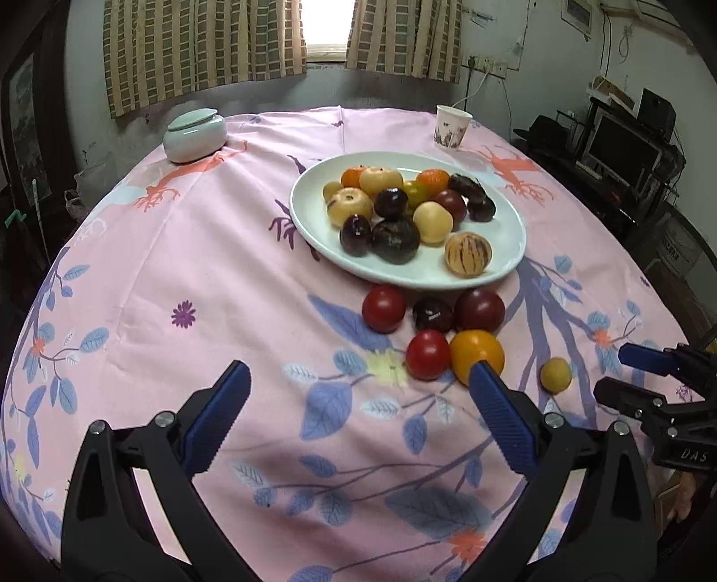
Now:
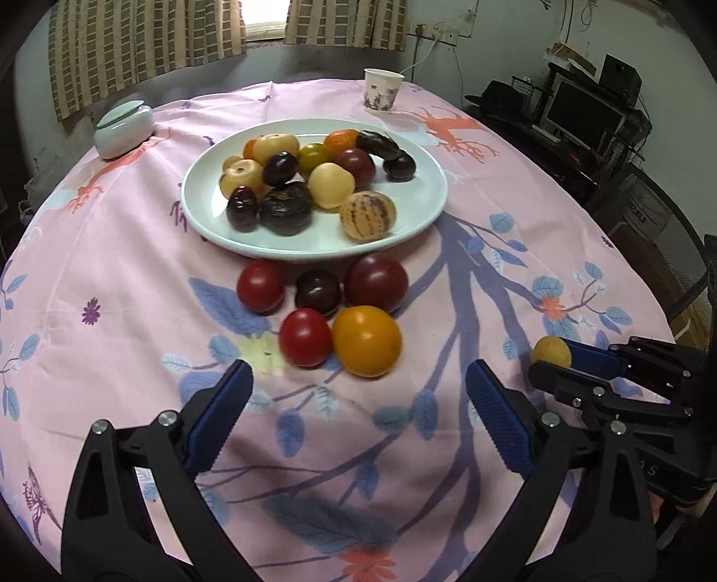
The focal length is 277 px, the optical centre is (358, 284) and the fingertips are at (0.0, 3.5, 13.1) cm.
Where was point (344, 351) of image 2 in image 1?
[463, 366]
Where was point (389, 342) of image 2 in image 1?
[498, 359]
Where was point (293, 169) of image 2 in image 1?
[404, 205]
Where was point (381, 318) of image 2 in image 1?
[491, 341]
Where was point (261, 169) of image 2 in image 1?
[371, 201]
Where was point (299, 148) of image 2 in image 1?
[403, 185]
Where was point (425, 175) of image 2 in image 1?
[502, 218]
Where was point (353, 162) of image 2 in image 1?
[449, 202]
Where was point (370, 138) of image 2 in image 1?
[463, 182]
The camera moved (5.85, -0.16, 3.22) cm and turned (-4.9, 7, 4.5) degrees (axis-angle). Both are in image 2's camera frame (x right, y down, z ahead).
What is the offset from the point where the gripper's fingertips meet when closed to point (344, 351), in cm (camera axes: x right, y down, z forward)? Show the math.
Match in image 1: (463, 366)
Lens distortion: too large to triangulate
Depth by eye ≈ 14.1 cm
Right of the camera = (x − centre x) × depth / focal length = (344 − 358) × 14.1 / 277 = -0.7 cm
Down from the camera = (y − centre y) × depth / focal length = (351 − 284) × 14.1 / 277 = 3.4 cm
Offset = (right, down, depth) − fingertips = (-0.7, 3.4, 14.1) − (0.0, 3.5, 13.1) = (-0.7, -0.1, 1.0) cm
Would the fingertips close on that exact spot? maybe
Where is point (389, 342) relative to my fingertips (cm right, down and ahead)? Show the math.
Match in image 1: (498, 359)
Lens distortion: too large to triangulate
Depth by eye ≈ 13.7 cm
Right of the camera = (x − centre x) × depth / focal length = (389 − 358) × 13.7 / 277 = 1.5 cm
Down from the camera = (y − centre y) × depth / focal length = (342 − 284) × 13.7 / 277 = 2.9 cm
Offset = (right, down, depth) − fingertips = (1.5, 2.9, 13.7) − (0.0, 3.5, 13.1) = (1.5, -0.6, 0.6) cm
Would the fingertips close on that exact spot? maybe
